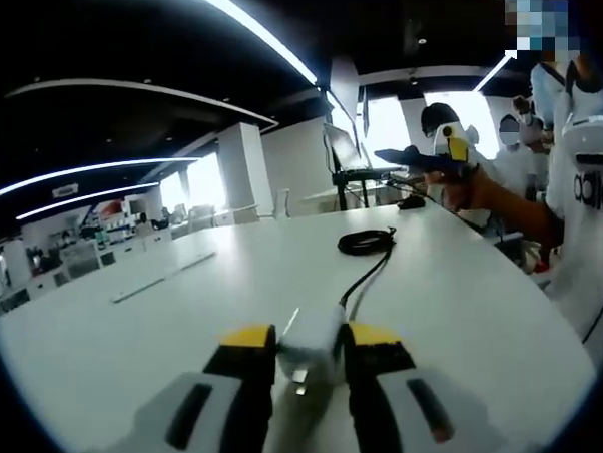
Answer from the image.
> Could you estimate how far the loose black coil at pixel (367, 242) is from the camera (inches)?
13.5 in
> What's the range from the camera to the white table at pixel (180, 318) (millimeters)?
206 mm
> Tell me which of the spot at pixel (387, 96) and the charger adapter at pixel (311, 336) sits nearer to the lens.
the charger adapter at pixel (311, 336)
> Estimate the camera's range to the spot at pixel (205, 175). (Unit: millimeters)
5629 mm
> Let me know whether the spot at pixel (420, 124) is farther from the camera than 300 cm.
yes
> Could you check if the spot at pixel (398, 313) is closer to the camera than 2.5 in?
no
